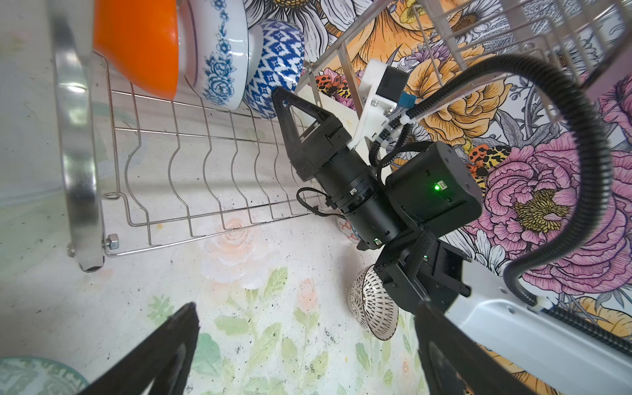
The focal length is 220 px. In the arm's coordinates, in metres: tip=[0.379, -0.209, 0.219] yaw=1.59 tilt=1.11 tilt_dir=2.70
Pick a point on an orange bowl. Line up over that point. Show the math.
Orange bowl: pixel (135, 25)
Spot straight below the gripper: (171, 314)
Offset right in the image: about -0.101 m
Offset up in the image: about 0.182 m
Image right, in the arm's axes = (cos(yaw), sin(yaw)) = (cos(1.59), sin(1.59)) = (-0.019, 1.000)
Image up, in the arm's axes = (-sin(yaw), cos(yaw)) = (-1.000, -0.019)
Move = offset right * image right + offset up * image up = -0.101 * (-0.019, 1.000) + 0.182 * (-1.000, -0.019) = (-0.180, -0.104) m
Goal = tip + move = (0.379, -0.209) + (-0.180, -0.104) = (0.199, -0.313) m
Distance to move = sqrt((-0.180)^2 + (-0.104)^2) = 0.208 m
Lined up before the move (within 0.02 m)? 0.208 >= 0.02, so no
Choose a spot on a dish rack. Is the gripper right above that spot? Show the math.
Dish rack: pixel (198, 151)
Spot straight below the gripper: (171, 314)
Offset right in the image: about -0.013 m (measured in the arm's xy plane; from this camera angle, the point appears right of the landing spot)
Offset up in the image: about 0.182 m
Image right, in the arm's axes = (cos(yaw), sin(yaw)) = (cos(1.59), sin(1.59)) = (-0.019, 1.000)
Image up, in the arm's axes = (-sin(yaw), cos(yaw)) = (-1.000, -0.019)
Move = offset right * image right + offset up * image up = -0.013 * (-0.019, 1.000) + 0.182 * (-1.000, -0.019) = (-0.182, -0.016) m
Goal = tip + move = (0.379, -0.209) + (-0.182, -0.016) = (0.197, -0.225) m
Distance to move = sqrt((-0.182)^2 + (-0.016)^2) = 0.183 m
Lined up (within 0.02 m)? 0.183 >= 0.02, so no
